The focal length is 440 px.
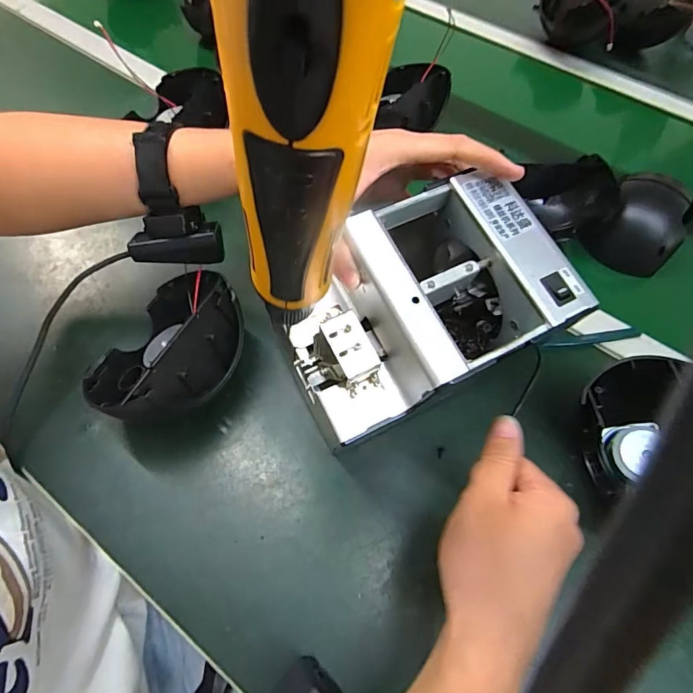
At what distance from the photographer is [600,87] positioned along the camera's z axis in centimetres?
67.1

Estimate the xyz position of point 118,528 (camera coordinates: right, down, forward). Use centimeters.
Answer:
(-16.6, 13.1, 32.7)

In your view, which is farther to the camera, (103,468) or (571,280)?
(103,468)

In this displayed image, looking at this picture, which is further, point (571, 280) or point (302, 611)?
point (302, 611)

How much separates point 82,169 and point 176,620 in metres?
0.32

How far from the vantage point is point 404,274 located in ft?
0.90

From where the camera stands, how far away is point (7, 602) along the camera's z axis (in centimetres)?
23.6

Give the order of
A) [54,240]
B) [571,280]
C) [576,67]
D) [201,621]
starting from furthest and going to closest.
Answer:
1. [576,67]
2. [54,240]
3. [201,621]
4. [571,280]

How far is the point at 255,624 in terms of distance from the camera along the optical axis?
311 mm

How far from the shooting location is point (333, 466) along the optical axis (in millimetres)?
366

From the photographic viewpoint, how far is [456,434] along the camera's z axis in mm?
377

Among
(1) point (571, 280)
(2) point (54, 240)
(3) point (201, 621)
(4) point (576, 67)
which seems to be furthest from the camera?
(4) point (576, 67)

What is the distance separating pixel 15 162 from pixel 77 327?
0.525 ft

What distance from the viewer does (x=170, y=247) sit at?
344mm

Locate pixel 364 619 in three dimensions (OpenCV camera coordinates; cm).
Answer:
(1.2, 18.7, 31.6)

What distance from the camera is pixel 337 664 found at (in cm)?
30.1

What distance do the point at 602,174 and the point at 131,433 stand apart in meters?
0.52

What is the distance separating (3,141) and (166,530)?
296 mm

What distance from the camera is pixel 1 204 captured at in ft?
1.03

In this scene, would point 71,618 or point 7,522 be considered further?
point 71,618

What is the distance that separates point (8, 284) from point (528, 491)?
0.47 meters

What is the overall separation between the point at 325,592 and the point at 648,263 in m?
0.46

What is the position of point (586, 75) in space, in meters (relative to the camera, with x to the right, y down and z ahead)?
(0.367, -0.415, 0.665)
